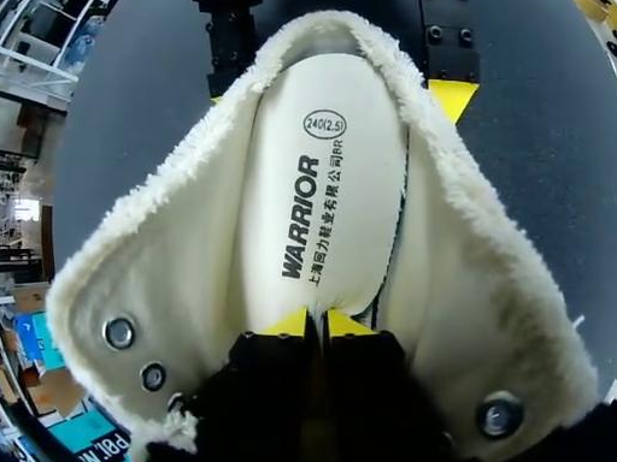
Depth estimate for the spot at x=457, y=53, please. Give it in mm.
62 mm.
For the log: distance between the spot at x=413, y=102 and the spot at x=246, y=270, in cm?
8.8 cm.
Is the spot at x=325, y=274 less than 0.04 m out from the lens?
No.
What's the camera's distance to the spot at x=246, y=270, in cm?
10.4 cm.
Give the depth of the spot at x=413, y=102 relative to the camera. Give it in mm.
61 mm.
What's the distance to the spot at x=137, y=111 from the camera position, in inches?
6.6 in.
